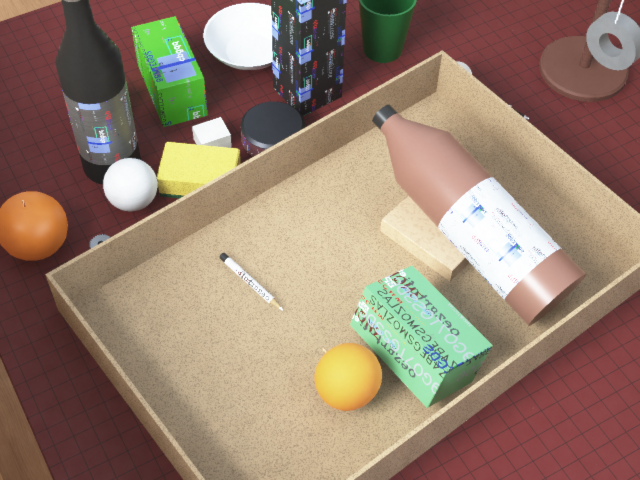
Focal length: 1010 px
Query: Tell me how far into the scene the sponge at (192,167) sits, measured from the camera.
Result: 128 centimeters
Query: Looking at this photo, is the box at (170,71) farther from the camera than the bottle at (479,216)? (Y/N)
Result: Y
Query: What depth does the camera see the pen at (249,280) at?
Result: 121 centimeters
